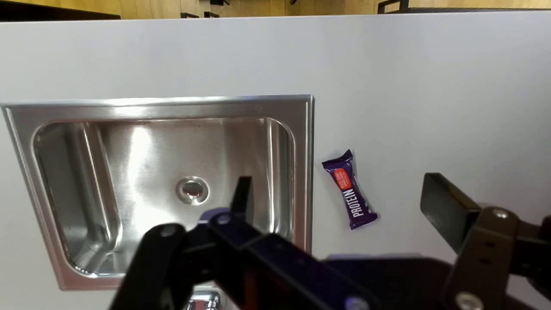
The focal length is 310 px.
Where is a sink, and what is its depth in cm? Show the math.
Location: (303, 172)
Edges: (30, 197), (313, 186)
Size in pixels = sqrt((313 - 30)**2 + (197 - 186)**2) = 283 px
True size ~ 49.2 cm
Depth = focal length * true size / size in pixels = 310 * 49.2 / 283 = 53.9 cm
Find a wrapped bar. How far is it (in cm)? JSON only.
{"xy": [350, 190], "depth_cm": 51.1}
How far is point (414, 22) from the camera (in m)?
0.451
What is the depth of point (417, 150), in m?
0.516
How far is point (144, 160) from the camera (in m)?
0.628
